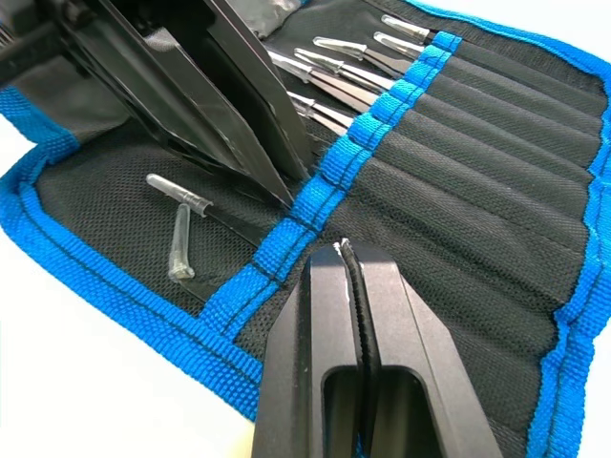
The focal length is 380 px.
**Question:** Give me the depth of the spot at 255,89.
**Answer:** 11.5 centimeters.

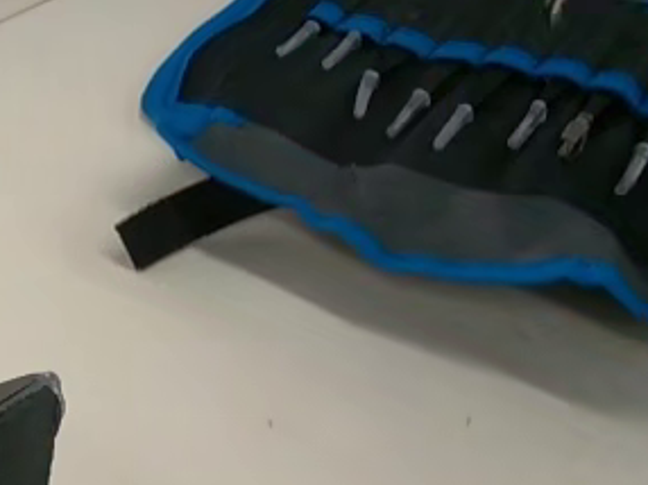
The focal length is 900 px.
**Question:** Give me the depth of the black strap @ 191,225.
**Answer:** 23.6 centimeters.

